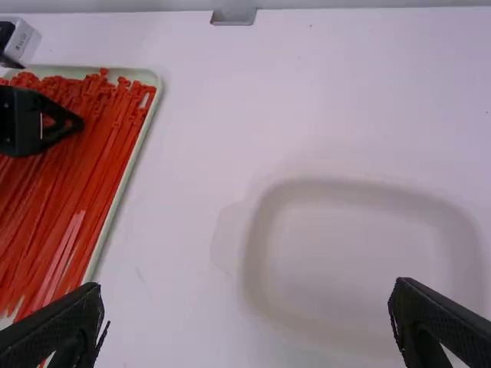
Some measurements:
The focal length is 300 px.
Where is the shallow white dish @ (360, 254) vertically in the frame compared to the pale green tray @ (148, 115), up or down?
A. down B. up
A

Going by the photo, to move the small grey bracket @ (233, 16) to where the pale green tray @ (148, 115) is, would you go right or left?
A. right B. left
B

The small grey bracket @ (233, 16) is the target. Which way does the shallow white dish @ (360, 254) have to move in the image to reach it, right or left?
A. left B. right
A

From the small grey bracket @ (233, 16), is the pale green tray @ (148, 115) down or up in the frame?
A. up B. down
B

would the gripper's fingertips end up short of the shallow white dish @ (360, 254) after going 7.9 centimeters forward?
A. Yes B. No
A

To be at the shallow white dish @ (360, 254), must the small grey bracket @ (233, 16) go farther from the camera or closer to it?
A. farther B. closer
B

